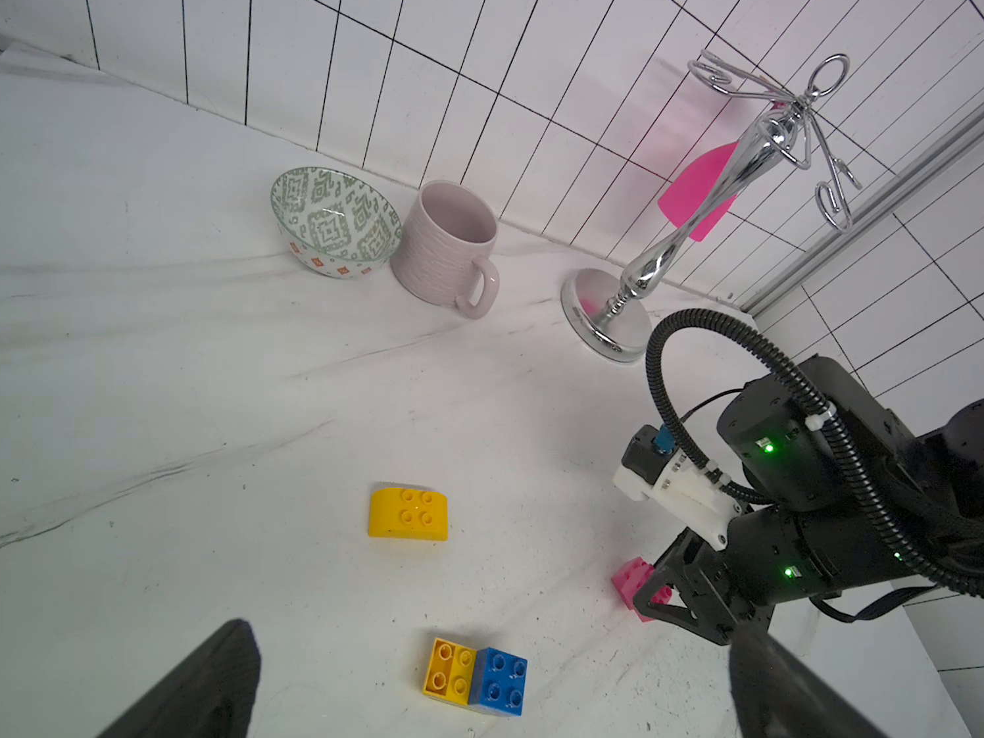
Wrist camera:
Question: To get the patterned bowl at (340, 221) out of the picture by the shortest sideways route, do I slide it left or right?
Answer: left

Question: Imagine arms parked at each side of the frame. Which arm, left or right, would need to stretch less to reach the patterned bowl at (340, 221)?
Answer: left

